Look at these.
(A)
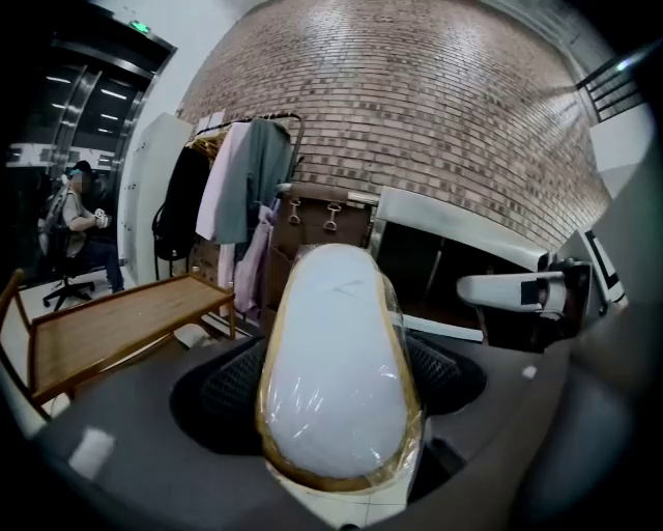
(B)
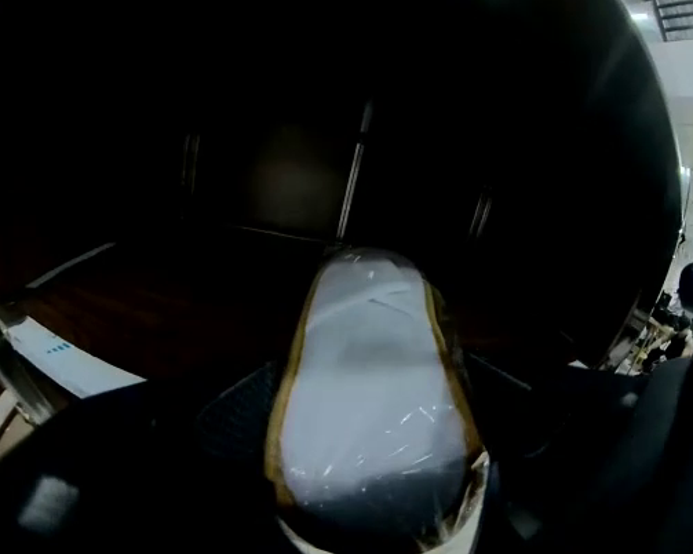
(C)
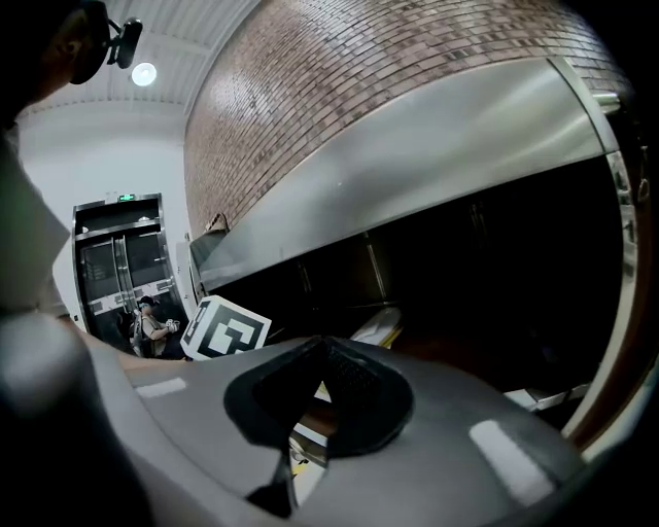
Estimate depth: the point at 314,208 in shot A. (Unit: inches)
15 in
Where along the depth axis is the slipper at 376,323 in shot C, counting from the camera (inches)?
13 in
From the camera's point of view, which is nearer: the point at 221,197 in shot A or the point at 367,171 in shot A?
the point at 221,197 in shot A
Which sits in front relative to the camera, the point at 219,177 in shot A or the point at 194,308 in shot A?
the point at 194,308 in shot A
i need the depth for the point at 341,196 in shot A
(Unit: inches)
14 in
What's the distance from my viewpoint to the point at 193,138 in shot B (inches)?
13 in
